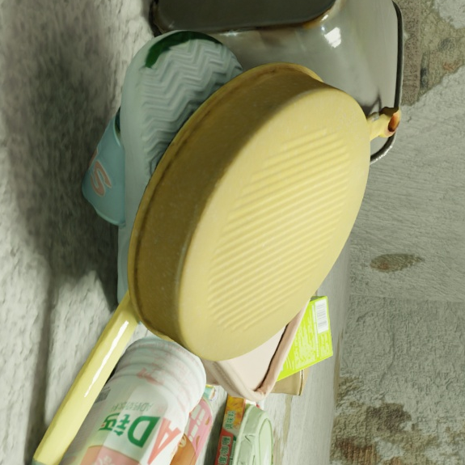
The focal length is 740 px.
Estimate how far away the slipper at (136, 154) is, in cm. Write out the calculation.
Edge pixels: (240, 66), (117, 300)
True size across the view ≈ 18.0 cm
Size in the image = √((240 - 117)² + (300 - 66)²) = 264 px
Depth = focal length · true size / size in the image = 740 · 18.0 / 264 = 50.5 cm
